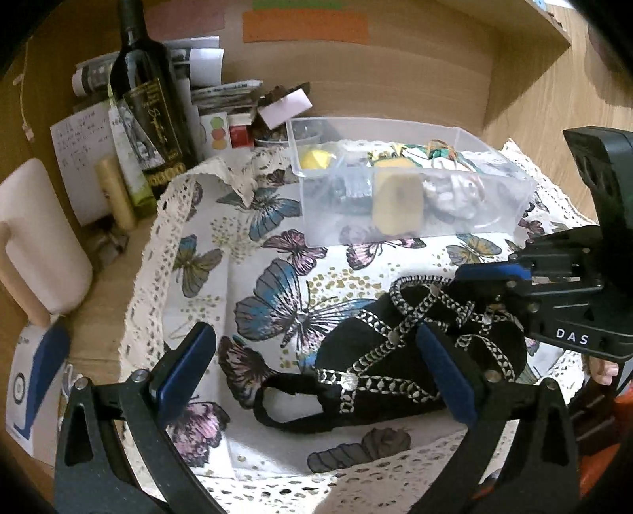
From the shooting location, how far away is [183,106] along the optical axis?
0.203m

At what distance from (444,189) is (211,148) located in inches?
10.46

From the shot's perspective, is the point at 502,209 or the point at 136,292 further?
the point at 502,209

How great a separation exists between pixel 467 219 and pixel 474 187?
0.126 ft

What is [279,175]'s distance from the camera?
27.6 centimetres

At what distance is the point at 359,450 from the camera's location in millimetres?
88

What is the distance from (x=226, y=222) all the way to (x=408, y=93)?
39.9 cm

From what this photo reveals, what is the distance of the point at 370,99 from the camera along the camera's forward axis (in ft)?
1.179

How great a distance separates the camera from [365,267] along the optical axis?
182 millimetres

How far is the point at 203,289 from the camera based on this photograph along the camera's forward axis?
0.160m

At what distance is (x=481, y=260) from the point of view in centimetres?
18.8

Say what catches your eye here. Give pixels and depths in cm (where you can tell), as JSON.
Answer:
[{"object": "dark wine bottle", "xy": [148, 102], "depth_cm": 15.0}, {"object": "pale pink jug", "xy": [35, 241]}, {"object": "clear plastic box", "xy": [455, 191]}, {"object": "butterfly cloth", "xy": [253, 253], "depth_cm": 18.9}, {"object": "yellow sponge", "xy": [397, 199], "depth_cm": 17.4}]

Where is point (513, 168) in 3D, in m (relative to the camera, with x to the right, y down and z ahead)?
(0.223, -0.100, 0.195)

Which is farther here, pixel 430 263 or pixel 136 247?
pixel 136 247

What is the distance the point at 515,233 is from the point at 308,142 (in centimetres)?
28.3

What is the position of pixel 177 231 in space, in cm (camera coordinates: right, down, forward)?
(-13.1, -2.3, 20.2)

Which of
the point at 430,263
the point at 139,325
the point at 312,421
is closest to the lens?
the point at 312,421

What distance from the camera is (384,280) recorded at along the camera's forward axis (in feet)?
0.565
